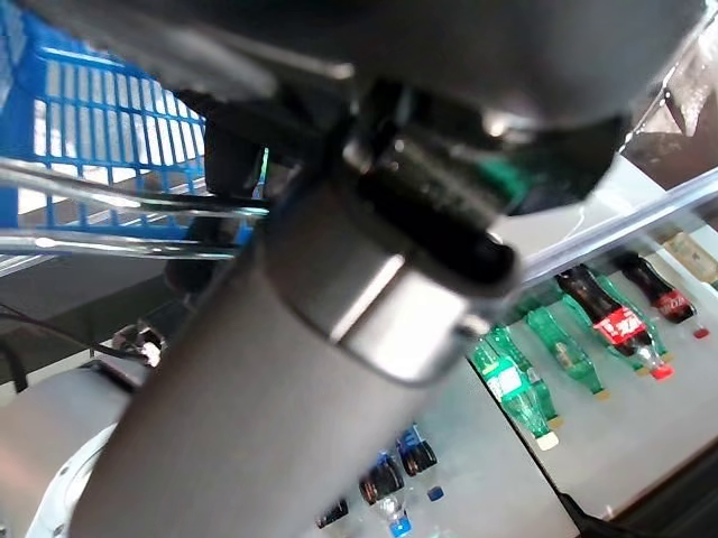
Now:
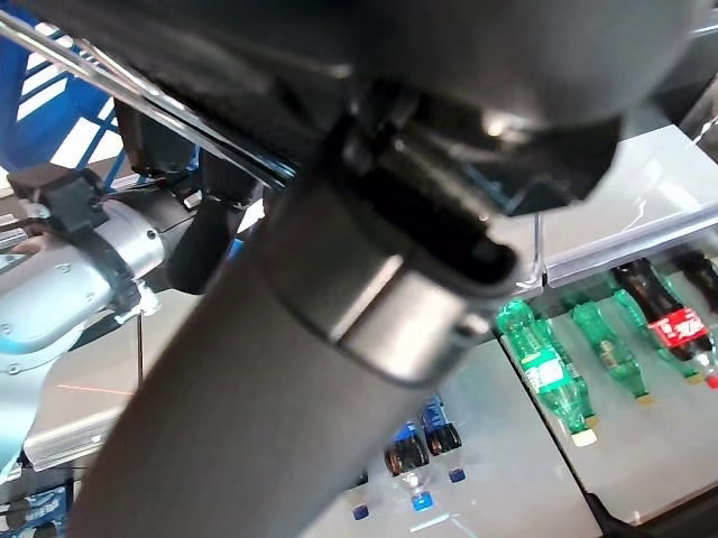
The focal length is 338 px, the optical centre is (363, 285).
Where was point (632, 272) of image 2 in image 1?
[572, 278]
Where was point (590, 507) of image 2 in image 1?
[565, 507]
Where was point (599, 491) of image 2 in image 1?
[571, 490]
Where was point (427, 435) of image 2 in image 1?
[403, 456]
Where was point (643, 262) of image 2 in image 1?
[581, 268]
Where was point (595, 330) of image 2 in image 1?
[549, 333]
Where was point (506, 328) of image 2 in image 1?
hidden
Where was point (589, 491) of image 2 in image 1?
[562, 491]
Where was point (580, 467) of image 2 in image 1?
[552, 469]
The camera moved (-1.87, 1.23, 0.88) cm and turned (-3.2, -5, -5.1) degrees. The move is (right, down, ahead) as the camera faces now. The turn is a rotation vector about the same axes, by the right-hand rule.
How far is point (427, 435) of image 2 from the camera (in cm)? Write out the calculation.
Same point in image 1: (403, 456)
Lens distortion: small
Corrected for the turn = (403, 456) rotated by (3.2, 5, 5.1) degrees = (417, 439)
Shift in x = 417 - 427 = -10 px
Pixels from centre = 417 - 363 = 54 px
Depth = (focal length * move right - pixels from centre * move ahead) / shift = (338 * (-1.87) - 54 * 0.88) / (-10) = (-632.06 - 47.52) / (-10) = -679.58 / (-10) = 68.0 cm
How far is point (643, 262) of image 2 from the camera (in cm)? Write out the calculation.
Same point in image 1: (581, 268)
Lens distortion: small
Corrected for the turn = (581, 268) rotated by (3.2, 5, 5.1) degrees = (628, 269)
Shift in x = 628 - 643 = -15 px
Pixels from centre = 628 - 363 = 265 px
Depth = (focal length * move right - pixels from centre * move ahead) / shift = (338 * (-1.87) - 265 * 0.88) / (-15) = (-632.06 - 233.2) / (-15) = -865.26 / (-15) = 57.7 cm
